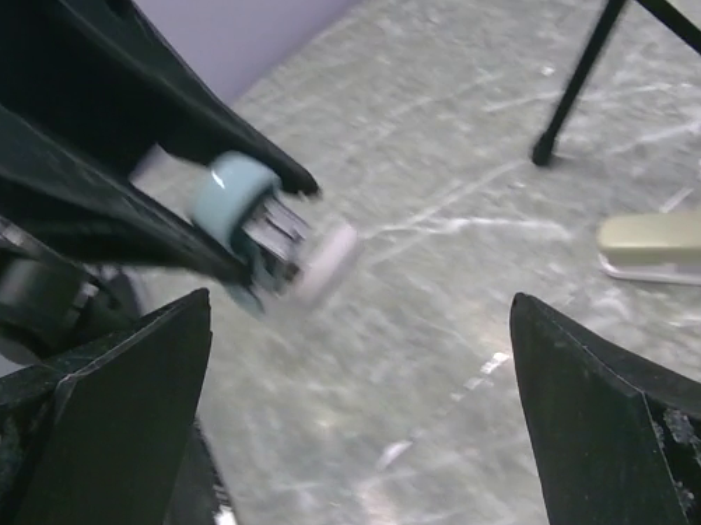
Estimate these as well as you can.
farther item, point (x=619, y=514) vs point (x=45, y=282) = Point (x=45, y=282).
lens-to-point (x=421, y=298) distance = 16.6 inches.
point (x=407, y=371) z distance from camera = 15.5 inches.
point (x=648, y=42) depth value = 18.1 inches.
point (x=444, y=34)-point (x=652, y=98) closer to camera = Point (x=652, y=98).
